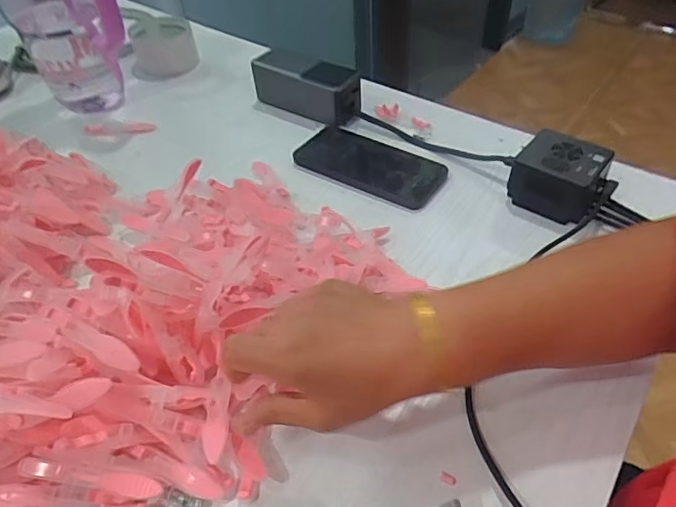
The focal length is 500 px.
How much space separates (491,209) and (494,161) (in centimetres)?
6.3

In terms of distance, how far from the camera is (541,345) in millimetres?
284

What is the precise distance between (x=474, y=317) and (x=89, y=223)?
38.1cm

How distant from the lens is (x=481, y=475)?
30.0 centimetres

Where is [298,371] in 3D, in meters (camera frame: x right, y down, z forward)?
(-0.020, 0.063, 0.265)

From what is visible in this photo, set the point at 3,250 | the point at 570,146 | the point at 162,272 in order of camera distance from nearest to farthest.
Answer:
the point at 162,272
the point at 3,250
the point at 570,146

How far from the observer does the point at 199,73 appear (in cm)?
74.6

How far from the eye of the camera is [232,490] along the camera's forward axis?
1.012 feet

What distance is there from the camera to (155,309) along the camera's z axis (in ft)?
1.135

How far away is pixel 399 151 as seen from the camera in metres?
0.563

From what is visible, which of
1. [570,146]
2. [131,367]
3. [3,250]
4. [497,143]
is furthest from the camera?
[497,143]

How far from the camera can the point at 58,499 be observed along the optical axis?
29.3cm

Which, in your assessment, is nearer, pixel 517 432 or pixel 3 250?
pixel 517 432

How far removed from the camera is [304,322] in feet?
0.895

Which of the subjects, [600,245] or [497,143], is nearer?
[600,245]

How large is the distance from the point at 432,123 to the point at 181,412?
456mm

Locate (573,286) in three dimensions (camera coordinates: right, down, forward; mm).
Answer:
(140, 19, 284)

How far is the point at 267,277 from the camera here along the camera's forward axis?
0.378 meters

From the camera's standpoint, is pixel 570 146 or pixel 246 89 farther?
pixel 246 89

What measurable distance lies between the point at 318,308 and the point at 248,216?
8.51 inches

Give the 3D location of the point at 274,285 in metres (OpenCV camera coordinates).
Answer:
(-0.046, 0.025, 0.378)

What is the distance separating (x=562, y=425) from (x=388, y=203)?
275 millimetres

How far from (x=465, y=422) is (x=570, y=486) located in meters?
0.077
